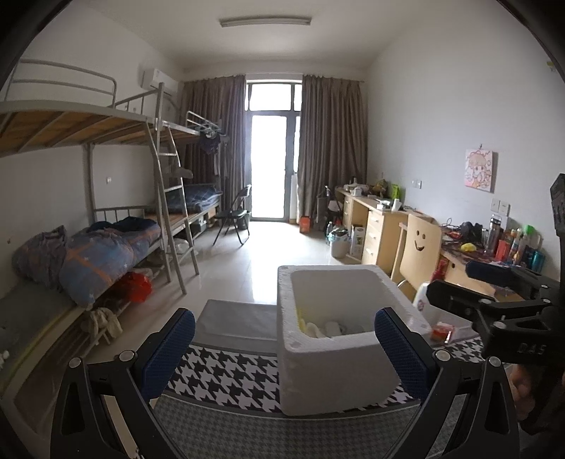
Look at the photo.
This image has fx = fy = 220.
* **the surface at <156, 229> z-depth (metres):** 1.6
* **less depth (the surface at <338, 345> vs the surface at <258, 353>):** surface at <338, 345>
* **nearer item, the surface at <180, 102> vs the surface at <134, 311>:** surface at <134, 311>
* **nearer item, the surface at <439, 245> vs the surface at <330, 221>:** surface at <439, 245>
